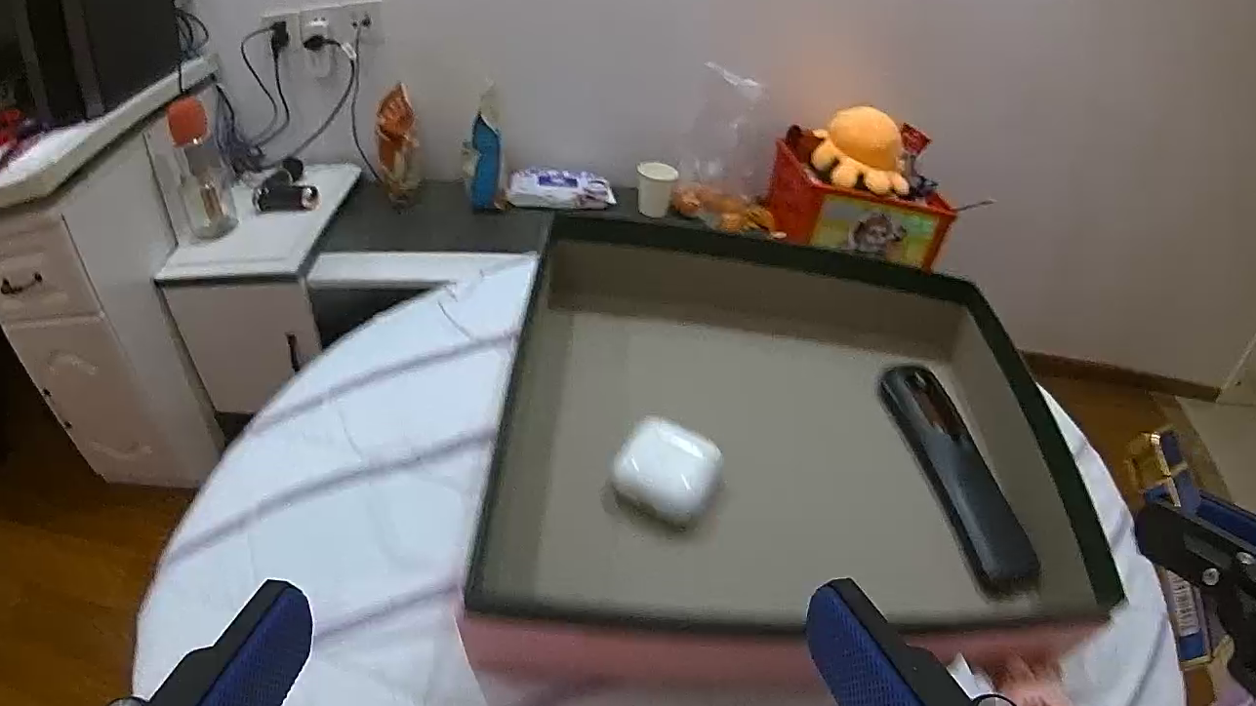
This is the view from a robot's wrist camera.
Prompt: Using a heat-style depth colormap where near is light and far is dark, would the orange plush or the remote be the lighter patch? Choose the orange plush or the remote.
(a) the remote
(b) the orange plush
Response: (a)

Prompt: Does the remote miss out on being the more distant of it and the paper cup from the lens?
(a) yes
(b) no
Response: (a)

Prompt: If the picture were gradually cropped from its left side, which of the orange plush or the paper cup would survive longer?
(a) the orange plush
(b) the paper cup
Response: (a)

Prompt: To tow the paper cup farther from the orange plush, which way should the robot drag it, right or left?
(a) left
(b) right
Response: (a)

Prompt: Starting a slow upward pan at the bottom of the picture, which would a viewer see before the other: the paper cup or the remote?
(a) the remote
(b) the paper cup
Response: (a)

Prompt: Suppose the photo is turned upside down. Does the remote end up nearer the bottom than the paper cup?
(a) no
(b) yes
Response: (a)

